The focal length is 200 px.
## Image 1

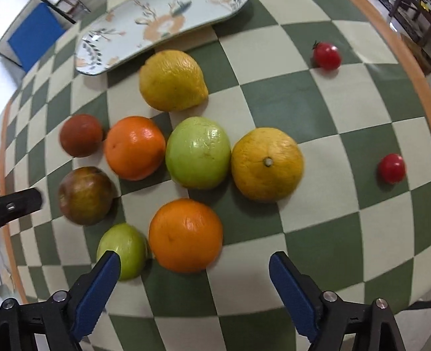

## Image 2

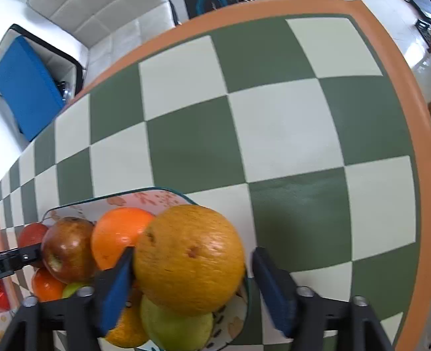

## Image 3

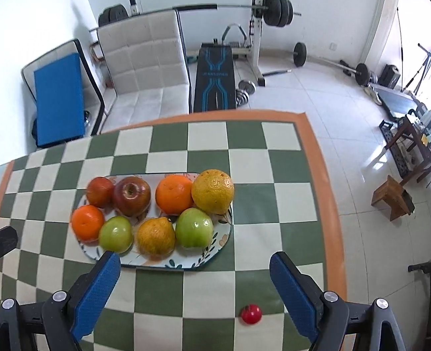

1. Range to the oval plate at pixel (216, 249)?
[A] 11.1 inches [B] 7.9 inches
A
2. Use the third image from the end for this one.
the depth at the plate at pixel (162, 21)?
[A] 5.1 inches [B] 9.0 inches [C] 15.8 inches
B
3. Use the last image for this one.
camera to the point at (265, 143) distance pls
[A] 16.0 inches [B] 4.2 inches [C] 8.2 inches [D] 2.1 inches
A
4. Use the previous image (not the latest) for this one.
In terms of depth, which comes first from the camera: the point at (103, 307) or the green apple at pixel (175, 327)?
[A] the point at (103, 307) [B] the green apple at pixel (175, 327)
A
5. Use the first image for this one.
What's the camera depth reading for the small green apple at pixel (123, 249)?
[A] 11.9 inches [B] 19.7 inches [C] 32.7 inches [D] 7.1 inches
D
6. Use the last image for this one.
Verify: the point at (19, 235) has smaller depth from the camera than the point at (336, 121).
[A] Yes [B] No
A
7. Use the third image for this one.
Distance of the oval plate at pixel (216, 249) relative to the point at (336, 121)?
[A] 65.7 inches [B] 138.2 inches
A
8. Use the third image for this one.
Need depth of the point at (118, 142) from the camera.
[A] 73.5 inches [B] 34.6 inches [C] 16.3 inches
C
